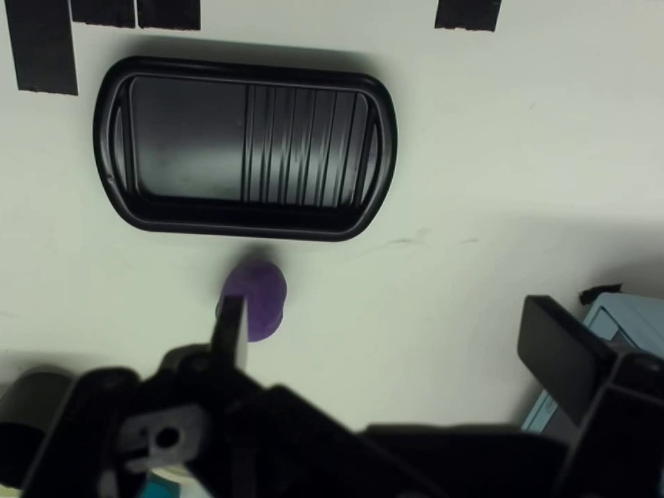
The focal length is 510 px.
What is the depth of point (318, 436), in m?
0.086
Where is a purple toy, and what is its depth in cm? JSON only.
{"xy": [255, 281], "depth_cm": 48.5}
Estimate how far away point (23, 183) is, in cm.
47.1
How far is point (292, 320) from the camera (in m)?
0.561
